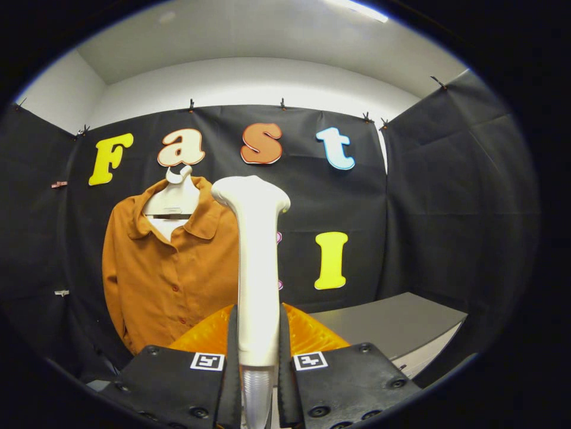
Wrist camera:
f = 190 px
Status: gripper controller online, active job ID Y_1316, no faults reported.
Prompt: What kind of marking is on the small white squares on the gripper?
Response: They carry black-and-white square marker patterns.

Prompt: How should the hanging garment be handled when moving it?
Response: Lift it gently by its hanger.

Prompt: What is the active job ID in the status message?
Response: The active job ID is Y_1316.

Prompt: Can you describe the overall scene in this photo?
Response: A gripper holds a white handheld tool upright in front of a garment on a hanger. Black cloth covers the walls behind, with colourful letters fixed to it. A grey surface sits at the lower right.

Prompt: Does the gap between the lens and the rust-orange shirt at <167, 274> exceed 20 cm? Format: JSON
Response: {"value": true}

